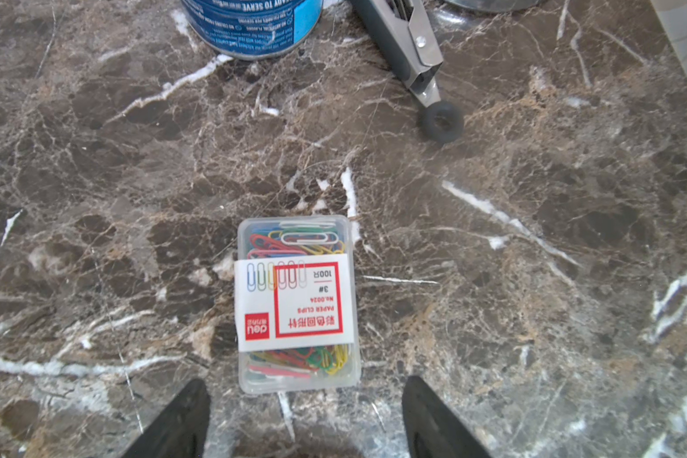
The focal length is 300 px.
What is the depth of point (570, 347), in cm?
15.6
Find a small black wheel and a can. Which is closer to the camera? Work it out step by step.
Small black wheel: at (443, 123), depth: about 16.5 cm
Can: at (252, 8), depth: about 13.9 cm
Comparison: 13.9 < 16.5
Closer to the camera: can
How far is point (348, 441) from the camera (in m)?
0.142
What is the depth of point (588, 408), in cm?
15.1
